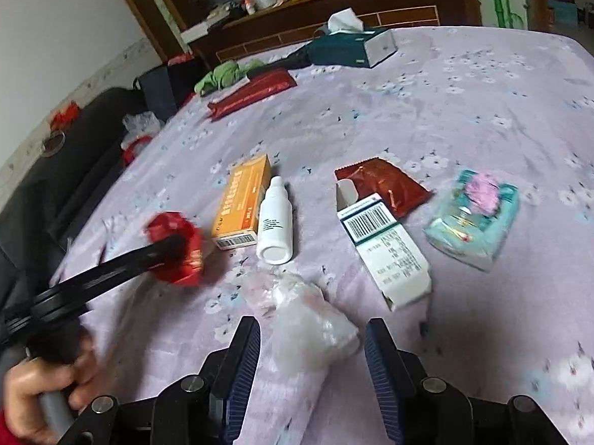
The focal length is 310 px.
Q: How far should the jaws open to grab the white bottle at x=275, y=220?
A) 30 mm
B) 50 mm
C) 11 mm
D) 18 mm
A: A
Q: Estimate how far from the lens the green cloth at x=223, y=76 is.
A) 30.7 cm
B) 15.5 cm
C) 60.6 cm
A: C
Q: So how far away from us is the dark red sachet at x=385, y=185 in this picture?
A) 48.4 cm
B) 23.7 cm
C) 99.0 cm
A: B
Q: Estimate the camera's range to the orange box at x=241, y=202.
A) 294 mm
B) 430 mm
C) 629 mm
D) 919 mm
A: A
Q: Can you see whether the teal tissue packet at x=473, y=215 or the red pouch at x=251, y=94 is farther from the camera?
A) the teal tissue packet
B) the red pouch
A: B
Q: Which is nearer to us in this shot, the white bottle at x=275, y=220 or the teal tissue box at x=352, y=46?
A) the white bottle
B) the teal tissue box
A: A
